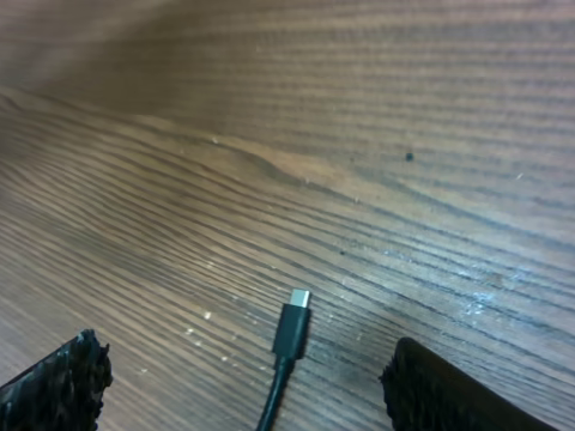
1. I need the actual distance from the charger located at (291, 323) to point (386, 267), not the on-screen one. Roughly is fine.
0.04 meters
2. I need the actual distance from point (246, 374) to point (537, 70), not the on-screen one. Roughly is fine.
0.18 meters
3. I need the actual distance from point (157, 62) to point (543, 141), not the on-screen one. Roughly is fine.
0.20 meters
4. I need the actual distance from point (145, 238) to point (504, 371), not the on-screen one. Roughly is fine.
0.16 meters
